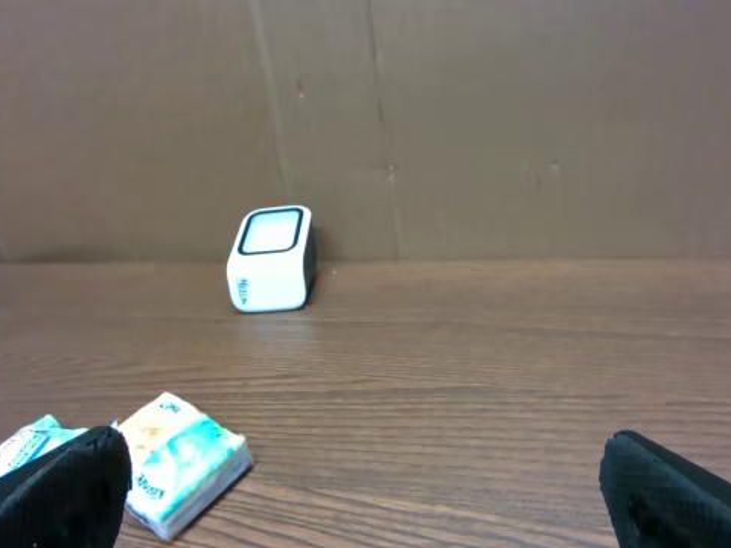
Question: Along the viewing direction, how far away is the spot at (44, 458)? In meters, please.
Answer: 0.08 meters

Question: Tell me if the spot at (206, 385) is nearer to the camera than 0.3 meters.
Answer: no

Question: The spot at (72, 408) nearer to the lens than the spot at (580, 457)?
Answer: no

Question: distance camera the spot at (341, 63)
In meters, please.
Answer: 0.58 meters

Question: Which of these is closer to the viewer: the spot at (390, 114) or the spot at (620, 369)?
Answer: the spot at (620, 369)

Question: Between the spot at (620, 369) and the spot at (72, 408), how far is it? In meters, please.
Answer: 0.48 meters

